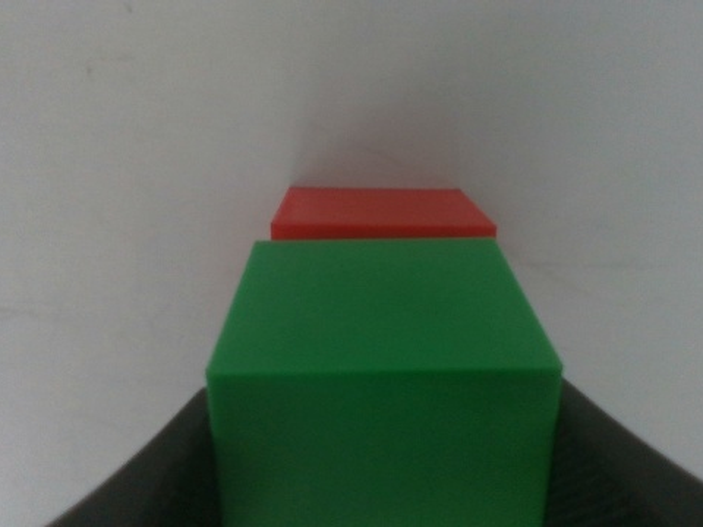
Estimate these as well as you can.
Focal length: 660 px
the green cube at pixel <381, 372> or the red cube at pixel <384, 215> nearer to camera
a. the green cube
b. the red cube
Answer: a
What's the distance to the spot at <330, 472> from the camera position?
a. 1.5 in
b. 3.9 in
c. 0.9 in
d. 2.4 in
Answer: b
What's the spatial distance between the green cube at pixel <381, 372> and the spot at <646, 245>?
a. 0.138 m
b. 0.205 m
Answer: a
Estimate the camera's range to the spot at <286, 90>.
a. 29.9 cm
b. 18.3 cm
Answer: b
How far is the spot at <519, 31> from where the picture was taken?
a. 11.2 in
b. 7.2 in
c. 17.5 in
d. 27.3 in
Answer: b
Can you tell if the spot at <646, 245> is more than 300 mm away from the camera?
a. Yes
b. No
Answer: b
